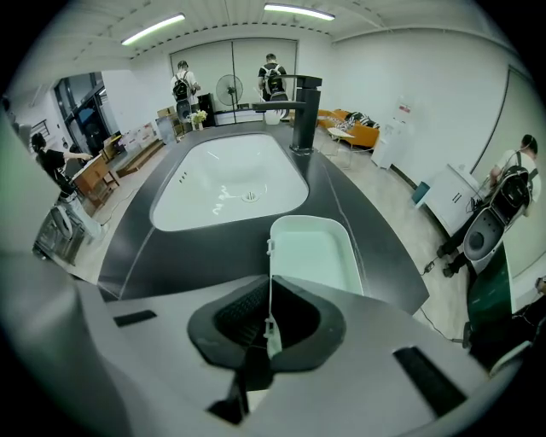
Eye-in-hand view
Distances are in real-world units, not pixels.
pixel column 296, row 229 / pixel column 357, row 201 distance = 14 cm
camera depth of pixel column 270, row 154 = 42 cm
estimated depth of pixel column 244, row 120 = 330 cm
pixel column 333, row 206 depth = 19 cm
